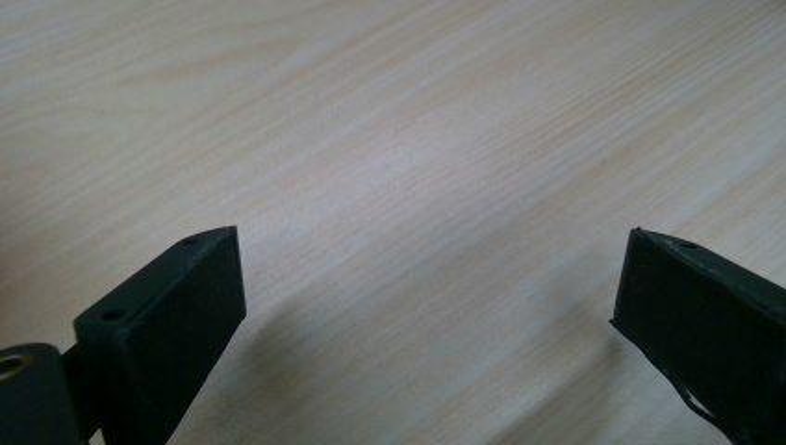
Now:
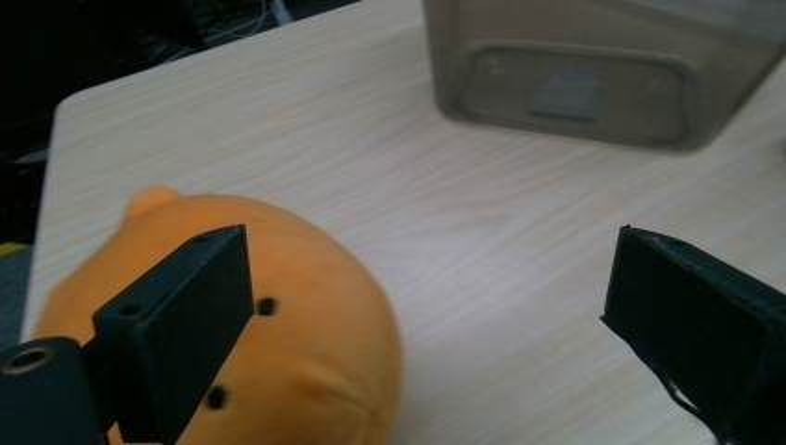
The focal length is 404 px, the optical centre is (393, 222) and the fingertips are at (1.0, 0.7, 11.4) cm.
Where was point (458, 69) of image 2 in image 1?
out of view
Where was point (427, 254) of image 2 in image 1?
[151, 108]
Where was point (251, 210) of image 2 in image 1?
out of view
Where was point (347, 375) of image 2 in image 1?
out of view
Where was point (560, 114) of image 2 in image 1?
out of view
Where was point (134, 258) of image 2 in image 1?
out of view
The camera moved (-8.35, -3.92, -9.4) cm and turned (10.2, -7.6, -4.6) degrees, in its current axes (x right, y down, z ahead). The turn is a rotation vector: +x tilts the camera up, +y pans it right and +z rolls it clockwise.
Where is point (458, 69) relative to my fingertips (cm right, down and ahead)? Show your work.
In image 1: out of view, so can't triangulate
Depth by eye ≈ 30.5 cm
Right of the camera = (x - centre x) × depth / focal length = (458 - 393) × 30.5 / 404 = 4.9 cm
Down from the camera = (y - centre y) × depth / focal length = (69 - 222) × 30.5 / 404 = -11.6 cm
Offset = (right, down, depth) - fingertips = (4.9, -11.6, 30.5) - (1.0, 0.7, 11.4) = (3.9, -12.3, 19.1) cm
Would closing now pinch that exact spot? no
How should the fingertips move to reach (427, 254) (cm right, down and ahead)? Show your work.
In image 1: (151, 108)
Lens distortion: small
Without the rotation = (151, 108) rotated by (-10.2, 7.6, 4.6) degrees = (232, 172)
Shift in x = 232 - 427 = -195 px
Pixels from centre = 232 - 393 = -161 px
Depth = (focal length × move right - pixels from centre × move ahead) / shift = (404 × (-8.35) - (-161) × (-9.4)) / (-195) = (-3373.4 - 1513.4) / (-195) = -4886.8 / (-195) = 25.1 cm
Right of the camera = (x - centre x) × depth / focal length = (427 - 393) × 25.1 / 404 = 2.1 cm
Down from the camera = (y - centre y) × depth / focal length = (254 - 222) × 25.1 / 404 = 2.0 cm
Offset = (right, down, depth) - fingertips = (2.1, 2.0, 25.1) - (1.0, 0.7, 11.4) = (1.1, 1.3, 13.7) cm
Would closing now pinch that exact spot? no
